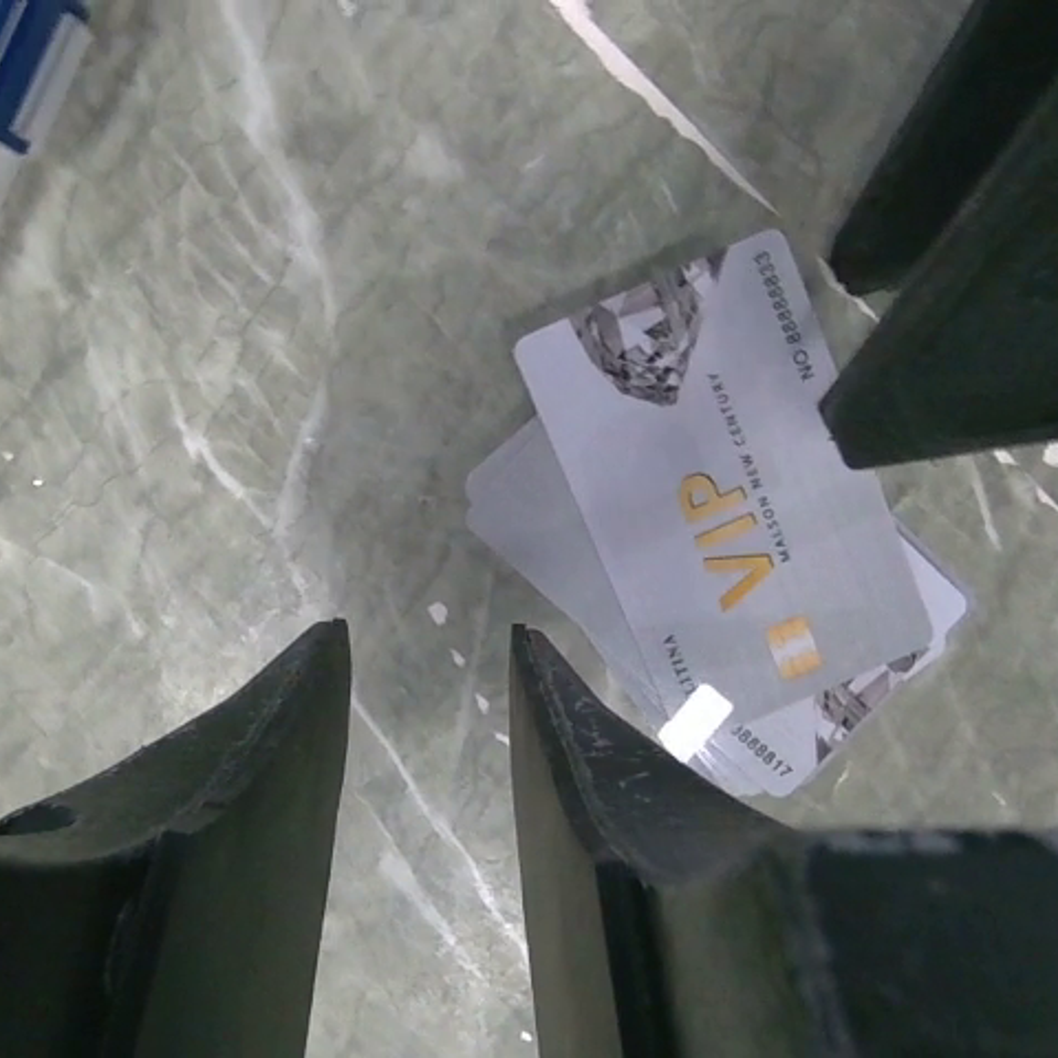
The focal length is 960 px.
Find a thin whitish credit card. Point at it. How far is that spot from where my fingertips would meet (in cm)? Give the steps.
Where the fingertips would meet: pixel (428, 647), depth ≈ 14.9 cm
Thin whitish credit card: pixel (746, 534), depth ≈ 18.1 cm
Forward = object depth − fingertip depth = 18.1 − 14.9 = 3.2 cm
Right of the fingertips ≈ 5.9 cm
Down from the fingertips ≈ -1.8 cm
Distance = √(forward² + right² + down²) = √(3.2² + 5.9² + (-1.8)²) = 6.9 cm
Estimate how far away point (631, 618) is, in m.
0.183
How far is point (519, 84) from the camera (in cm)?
17.8
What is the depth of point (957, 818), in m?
0.199
